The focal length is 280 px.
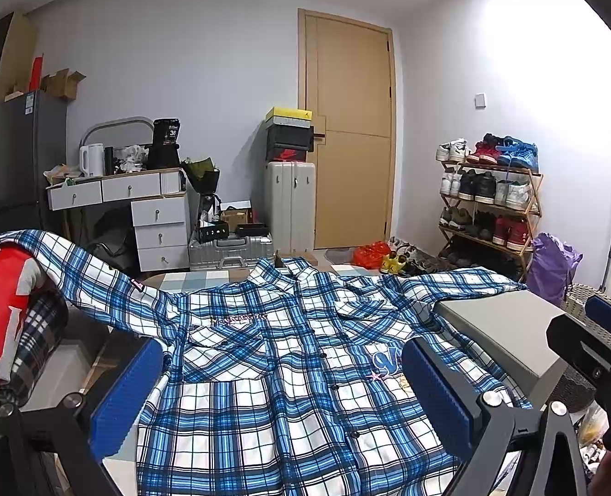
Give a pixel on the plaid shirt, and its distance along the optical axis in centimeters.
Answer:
[281, 387], 39.1 centimeters

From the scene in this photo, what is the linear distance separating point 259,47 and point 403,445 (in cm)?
234.1

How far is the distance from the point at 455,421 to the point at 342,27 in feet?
8.685

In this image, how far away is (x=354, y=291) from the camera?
2.347 ft

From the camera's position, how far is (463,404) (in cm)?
6.3

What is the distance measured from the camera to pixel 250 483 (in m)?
0.236

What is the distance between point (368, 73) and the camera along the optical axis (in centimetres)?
205.9

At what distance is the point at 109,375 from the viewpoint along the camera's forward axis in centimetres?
6.9

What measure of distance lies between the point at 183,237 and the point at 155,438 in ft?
4.818

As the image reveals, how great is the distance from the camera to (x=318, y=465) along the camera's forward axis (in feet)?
0.876

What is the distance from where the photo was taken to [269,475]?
250mm

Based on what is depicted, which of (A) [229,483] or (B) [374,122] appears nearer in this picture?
(A) [229,483]

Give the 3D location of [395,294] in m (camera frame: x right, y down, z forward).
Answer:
(0.232, 0.118, 0.700)

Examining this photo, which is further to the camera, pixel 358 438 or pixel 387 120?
pixel 387 120

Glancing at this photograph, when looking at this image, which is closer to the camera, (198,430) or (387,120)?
(198,430)

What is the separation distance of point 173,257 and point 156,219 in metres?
0.263

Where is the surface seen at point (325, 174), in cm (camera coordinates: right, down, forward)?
(17.0, -59.1, 225.0)

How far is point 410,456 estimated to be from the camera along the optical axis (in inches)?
10.76
